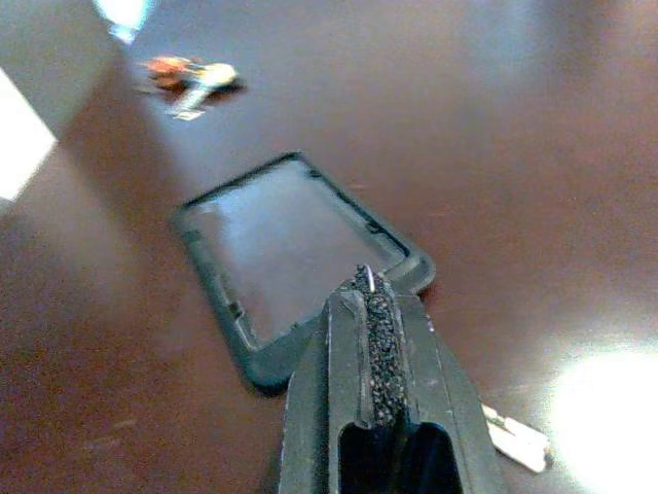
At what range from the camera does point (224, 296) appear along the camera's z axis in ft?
0.46

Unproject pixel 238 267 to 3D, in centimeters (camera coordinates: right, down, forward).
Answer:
(-3.3, 0.9, 15.0)

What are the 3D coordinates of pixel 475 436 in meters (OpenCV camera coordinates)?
(0.022, 0.030, 0.064)

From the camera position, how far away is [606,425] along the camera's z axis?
0.10 m

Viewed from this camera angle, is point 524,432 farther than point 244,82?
No

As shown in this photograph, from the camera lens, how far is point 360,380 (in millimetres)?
70

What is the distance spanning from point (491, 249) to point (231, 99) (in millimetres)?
188

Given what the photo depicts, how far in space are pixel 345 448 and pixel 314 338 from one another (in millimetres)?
21

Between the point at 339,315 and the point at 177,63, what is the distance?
0.28 meters

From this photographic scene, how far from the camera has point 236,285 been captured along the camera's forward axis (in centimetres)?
14.3

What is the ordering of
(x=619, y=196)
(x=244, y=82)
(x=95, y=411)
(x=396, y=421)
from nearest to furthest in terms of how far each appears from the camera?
1. (x=396, y=421)
2. (x=95, y=411)
3. (x=619, y=196)
4. (x=244, y=82)

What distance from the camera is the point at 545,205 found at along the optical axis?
14.4cm

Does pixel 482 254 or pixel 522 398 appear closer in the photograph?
pixel 522 398

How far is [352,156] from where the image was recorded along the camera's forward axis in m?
0.18

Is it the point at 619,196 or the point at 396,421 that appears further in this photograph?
the point at 619,196

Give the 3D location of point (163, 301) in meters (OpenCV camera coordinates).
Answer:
(-0.058, 0.021, 0.145)

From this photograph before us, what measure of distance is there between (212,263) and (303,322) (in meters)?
0.05

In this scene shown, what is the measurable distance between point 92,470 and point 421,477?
0.09 meters

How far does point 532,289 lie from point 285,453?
92 millimetres

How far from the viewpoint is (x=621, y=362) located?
0.10 meters

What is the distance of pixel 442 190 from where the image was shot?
16.0cm

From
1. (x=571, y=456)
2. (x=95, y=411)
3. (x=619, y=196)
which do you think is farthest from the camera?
(x=619, y=196)

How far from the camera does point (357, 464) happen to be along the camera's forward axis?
67 millimetres
